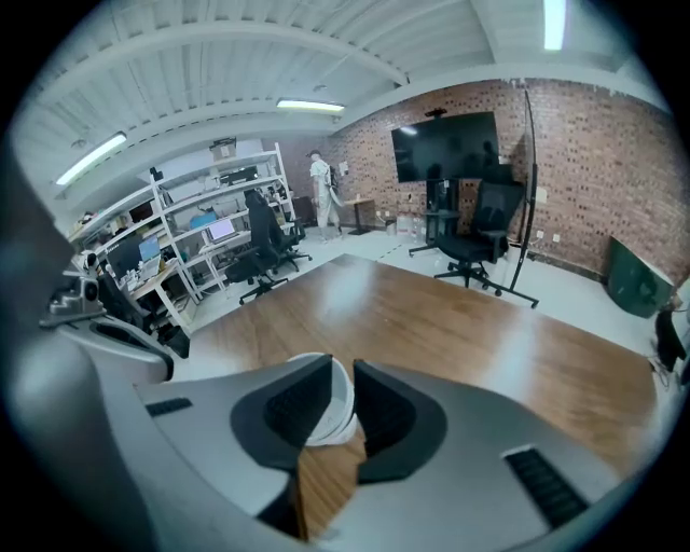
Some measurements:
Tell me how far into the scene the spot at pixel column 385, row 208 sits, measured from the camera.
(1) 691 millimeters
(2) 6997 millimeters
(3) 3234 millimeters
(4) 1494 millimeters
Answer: 3
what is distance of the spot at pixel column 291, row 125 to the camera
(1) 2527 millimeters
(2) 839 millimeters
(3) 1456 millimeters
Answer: 1
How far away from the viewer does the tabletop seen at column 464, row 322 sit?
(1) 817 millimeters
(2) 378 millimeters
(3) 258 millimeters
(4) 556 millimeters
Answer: 3
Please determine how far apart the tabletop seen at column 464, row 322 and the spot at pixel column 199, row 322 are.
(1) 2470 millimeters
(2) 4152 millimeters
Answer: 1
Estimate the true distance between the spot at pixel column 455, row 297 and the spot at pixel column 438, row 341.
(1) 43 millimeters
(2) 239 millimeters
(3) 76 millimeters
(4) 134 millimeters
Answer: 4
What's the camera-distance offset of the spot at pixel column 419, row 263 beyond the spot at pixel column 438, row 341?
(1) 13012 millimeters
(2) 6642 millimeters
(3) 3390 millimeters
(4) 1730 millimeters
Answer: 4
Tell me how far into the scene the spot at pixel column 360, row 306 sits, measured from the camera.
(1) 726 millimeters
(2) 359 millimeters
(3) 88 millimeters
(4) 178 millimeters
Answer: 2
